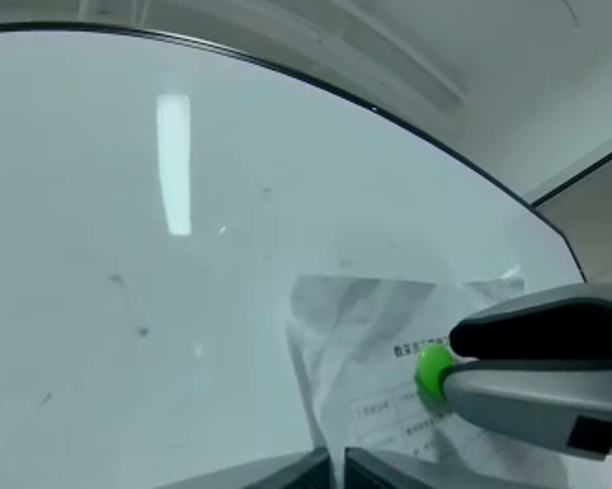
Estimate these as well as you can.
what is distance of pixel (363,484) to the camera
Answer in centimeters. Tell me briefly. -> 7.3 cm, roughly.
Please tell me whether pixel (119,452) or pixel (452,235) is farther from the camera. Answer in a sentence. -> My answer is pixel (452,235).
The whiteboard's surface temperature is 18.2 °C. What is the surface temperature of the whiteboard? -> The whiteboard's surface temperature is 18.2 °C.
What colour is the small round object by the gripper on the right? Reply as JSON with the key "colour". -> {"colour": "green"}
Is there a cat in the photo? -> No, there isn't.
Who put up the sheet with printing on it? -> I can't tell from the photo who put it up.
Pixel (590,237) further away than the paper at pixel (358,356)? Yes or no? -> yes
